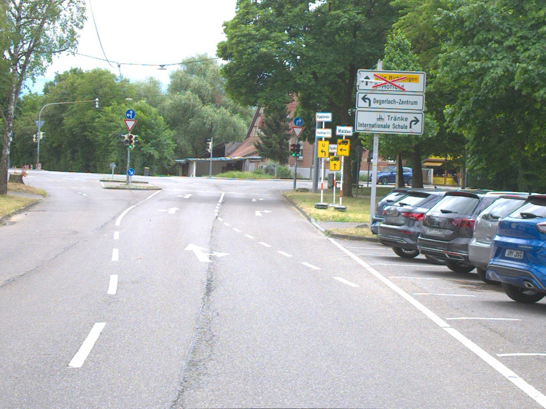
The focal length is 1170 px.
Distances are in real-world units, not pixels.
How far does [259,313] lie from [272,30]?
4251 cm

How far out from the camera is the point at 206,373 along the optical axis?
9.46 m

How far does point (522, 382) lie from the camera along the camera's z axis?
890 centimetres

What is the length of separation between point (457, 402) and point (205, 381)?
1.97 m

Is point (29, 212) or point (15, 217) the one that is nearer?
point (15, 217)

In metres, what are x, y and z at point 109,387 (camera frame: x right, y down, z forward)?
(-1.24, 1.38, 8.87)

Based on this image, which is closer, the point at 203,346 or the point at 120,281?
the point at 203,346

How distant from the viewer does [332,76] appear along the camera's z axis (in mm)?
61485

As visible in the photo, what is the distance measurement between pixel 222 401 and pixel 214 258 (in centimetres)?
1381

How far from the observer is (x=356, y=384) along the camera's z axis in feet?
28.7

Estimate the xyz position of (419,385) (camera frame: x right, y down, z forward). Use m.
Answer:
(1.09, 1.34, 8.74)

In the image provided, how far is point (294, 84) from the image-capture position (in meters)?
56.0

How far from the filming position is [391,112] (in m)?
30.1

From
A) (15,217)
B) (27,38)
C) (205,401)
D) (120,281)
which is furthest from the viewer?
(27,38)

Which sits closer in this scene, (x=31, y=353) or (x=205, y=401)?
(x=205, y=401)

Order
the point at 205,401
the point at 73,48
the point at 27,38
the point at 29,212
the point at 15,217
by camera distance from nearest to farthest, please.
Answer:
the point at 205,401, the point at 15,217, the point at 29,212, the point at 27,38, the point at 73,48

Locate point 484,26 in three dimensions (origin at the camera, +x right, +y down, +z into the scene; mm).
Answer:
(5088, -4266, 28145)

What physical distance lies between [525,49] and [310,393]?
2042 cm

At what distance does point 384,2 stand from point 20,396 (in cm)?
5302

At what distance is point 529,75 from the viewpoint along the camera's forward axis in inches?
1019

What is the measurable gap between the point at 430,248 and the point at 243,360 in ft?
32.5

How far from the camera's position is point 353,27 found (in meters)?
54.2

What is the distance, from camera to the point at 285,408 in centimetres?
797
